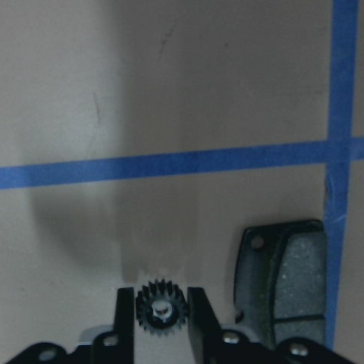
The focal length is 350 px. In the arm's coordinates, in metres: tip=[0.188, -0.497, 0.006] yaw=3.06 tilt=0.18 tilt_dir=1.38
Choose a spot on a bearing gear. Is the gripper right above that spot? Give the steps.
Bearing gear: pixel (162, 307)
Spot straight below the gripper: (160, 308)
Error right in the image ~ 0.001 m
Error up in the image ~ 0.006 m
Image right, in the arm's axes = (cos(yaw), sin(yaw)) = (cos(3.06), sin(3.06)) = (-0.997, 0.082)
Image up, in the arm's axes = (-sin(yaw), cos(yaw)) = (-0.082, -0.997)
Move = error right * image right + error up * image up = 0.001 * (-0.997, 0.082) + 0.006 * (-0.082, -0.997) = (-0.001, -0.006) m
Target = tip + move = (0.188, -0.497) + (-0.001, -0.006) = (0.187, -0.503) m
Length of the move = sqrt((-0.001)**2 + (-0.006)**2) = 0.006 m
Lined up (within 0.02 m)? 0.006 < 0.02, so yes
